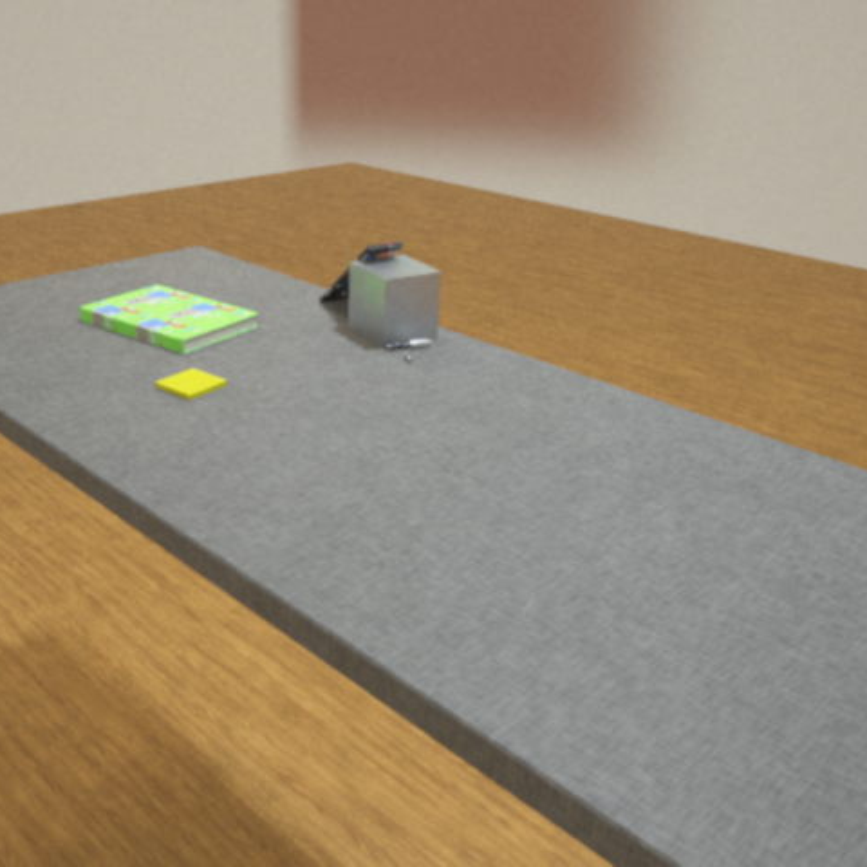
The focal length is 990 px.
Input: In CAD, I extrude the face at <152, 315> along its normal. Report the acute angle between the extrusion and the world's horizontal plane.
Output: 90°.
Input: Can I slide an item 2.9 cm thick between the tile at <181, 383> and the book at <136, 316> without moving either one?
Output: Yes.
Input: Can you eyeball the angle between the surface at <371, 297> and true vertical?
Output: 0°.
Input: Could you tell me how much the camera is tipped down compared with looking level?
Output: 25°.
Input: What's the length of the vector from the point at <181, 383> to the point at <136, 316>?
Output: 20.2 cm.
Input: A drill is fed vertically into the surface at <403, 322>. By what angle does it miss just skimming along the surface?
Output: 0°.
